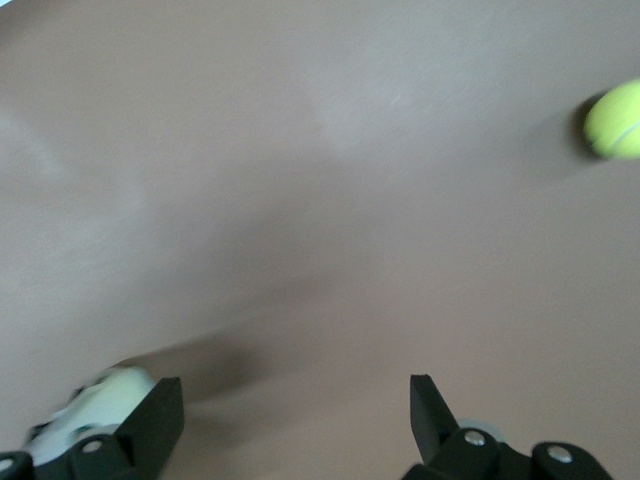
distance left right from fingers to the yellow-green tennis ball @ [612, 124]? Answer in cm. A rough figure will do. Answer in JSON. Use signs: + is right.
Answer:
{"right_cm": 28}
